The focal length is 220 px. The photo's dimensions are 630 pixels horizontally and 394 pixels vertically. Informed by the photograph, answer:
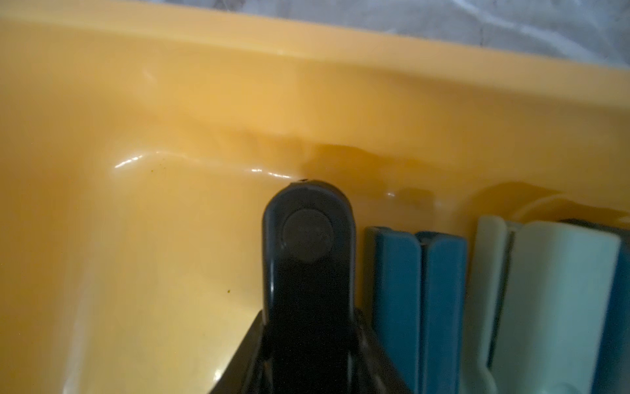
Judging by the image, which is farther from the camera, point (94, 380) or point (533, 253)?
point (94, 380)

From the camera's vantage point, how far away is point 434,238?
3.53 inches

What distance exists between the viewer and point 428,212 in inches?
4.22

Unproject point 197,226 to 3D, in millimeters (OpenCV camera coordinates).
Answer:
(-59, 15, 114)

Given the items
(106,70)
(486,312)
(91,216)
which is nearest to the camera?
(106,70)

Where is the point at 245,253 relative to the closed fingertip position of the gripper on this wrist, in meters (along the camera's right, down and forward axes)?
(-0.034, -0.023, 0.018)

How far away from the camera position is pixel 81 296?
11.4 cm

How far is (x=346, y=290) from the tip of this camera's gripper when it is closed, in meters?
0.04

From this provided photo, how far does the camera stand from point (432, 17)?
0.12 meters

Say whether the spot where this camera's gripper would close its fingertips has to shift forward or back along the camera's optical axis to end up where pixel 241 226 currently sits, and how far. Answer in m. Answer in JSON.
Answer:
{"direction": "forward", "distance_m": 0.018}

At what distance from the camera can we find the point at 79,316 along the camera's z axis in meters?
0.11

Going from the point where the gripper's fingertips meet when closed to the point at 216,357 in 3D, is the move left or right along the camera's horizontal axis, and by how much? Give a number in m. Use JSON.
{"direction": "left", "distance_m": 0.049}

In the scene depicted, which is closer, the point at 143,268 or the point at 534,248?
the point at 534,248

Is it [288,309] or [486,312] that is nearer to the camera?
[288,309]

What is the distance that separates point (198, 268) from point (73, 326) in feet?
0.23

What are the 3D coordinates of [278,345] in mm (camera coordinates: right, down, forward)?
(-10, 43, 68)

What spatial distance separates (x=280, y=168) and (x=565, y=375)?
0.13 m

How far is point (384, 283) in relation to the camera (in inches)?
3.35

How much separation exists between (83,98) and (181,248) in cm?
6.9

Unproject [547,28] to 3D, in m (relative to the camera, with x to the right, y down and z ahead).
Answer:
(0.124, -0.082, 0.115)

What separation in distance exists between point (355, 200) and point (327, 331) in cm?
5.8

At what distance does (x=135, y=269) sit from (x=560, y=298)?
181 mm

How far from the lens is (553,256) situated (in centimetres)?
7.8

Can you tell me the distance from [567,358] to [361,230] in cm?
7.9

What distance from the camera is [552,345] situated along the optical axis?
0.245ft

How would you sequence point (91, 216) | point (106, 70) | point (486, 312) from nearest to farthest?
point (106, 70) → point (486, 312) → point (91, 216)

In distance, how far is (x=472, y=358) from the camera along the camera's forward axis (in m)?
0.09
